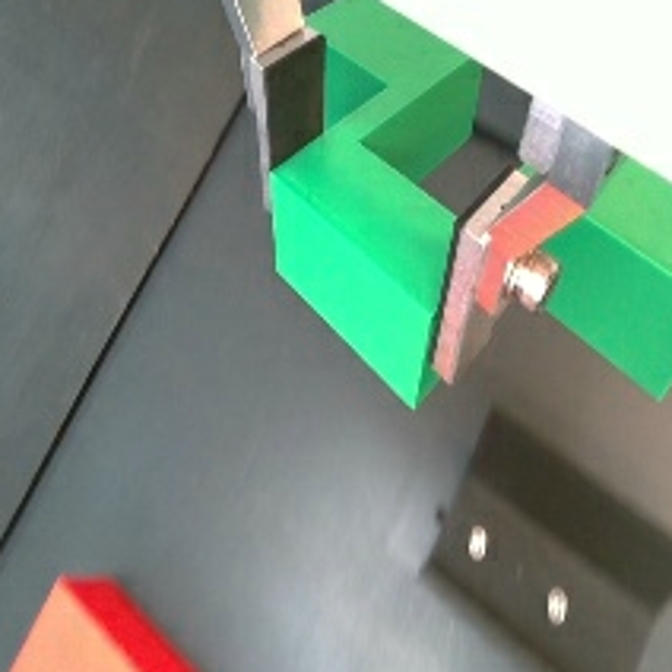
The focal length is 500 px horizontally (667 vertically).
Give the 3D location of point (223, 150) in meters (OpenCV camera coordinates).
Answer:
(-0.095, -0.117, 0.423)

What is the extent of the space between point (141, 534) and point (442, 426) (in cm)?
22.2

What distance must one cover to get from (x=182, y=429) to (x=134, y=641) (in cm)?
11.3

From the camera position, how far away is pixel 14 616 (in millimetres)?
357

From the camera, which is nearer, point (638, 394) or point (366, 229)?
point (366, 229)

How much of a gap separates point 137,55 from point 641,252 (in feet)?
1.20

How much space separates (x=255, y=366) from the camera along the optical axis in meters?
0.37

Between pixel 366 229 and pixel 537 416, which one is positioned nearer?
pixel 366 229

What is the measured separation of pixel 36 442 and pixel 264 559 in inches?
7.51

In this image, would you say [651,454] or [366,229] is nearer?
[366,229]

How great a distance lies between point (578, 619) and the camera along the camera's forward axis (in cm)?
28.0

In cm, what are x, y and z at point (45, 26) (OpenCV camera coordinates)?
(-20.1, -16.1, 34.8)

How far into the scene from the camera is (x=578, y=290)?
159mm

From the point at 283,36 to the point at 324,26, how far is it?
68 millimetres

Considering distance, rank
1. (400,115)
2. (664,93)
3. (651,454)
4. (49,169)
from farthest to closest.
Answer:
1. (49,169)
2. (651,454)
3. (400,115)
4. (664,93)

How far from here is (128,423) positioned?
1.238 ft

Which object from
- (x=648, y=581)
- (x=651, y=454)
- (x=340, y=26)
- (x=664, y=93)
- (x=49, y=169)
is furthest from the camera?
(x=49, y=169)

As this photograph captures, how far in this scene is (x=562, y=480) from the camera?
27.7 cm

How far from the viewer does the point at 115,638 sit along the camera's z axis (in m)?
0.29

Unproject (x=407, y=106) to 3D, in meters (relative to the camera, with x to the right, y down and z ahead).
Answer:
(0.025, -0.061, 0.179)

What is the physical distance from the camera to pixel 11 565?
1.206ft

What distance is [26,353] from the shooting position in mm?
363

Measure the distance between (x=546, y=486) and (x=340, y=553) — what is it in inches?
5.19
